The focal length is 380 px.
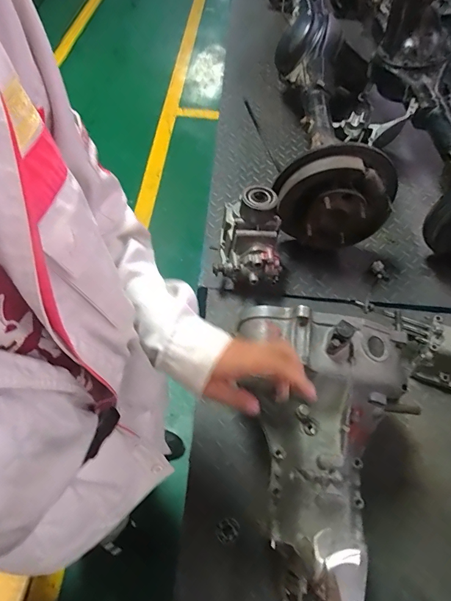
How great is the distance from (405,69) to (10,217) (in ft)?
4.388

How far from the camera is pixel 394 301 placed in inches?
35.68

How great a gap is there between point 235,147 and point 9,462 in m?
1.127

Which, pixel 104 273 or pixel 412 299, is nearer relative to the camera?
pixel 104 273

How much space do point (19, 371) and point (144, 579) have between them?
1.089m

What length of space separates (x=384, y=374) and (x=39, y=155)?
486 millimetres

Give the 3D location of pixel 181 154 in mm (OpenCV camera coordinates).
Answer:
(-288, -949, 2546)

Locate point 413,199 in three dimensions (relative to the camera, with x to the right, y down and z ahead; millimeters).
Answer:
(544, -292, 1139)

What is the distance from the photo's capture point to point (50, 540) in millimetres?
437

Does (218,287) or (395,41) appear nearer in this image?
(218,287)

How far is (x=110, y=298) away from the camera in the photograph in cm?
33.0

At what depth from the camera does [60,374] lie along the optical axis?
306mm

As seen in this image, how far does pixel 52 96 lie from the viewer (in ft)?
1.081

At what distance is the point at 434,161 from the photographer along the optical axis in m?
1.163

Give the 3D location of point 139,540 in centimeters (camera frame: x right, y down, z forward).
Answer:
(-26.1, 72.7, 112.6)

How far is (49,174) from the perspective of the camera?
269 millimetres

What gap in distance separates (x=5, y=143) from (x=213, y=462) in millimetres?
598

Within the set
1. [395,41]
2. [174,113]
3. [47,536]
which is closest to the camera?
[47,536]

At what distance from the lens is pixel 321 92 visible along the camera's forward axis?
3.585 feet

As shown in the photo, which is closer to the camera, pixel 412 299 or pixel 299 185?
pixel 299 185

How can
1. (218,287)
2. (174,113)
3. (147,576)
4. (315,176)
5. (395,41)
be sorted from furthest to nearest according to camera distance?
(174,113) → (395,41) → (147,576) → (218,287) → (315,176)

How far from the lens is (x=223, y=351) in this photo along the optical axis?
0.395 m

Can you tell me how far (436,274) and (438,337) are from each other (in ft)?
0.902
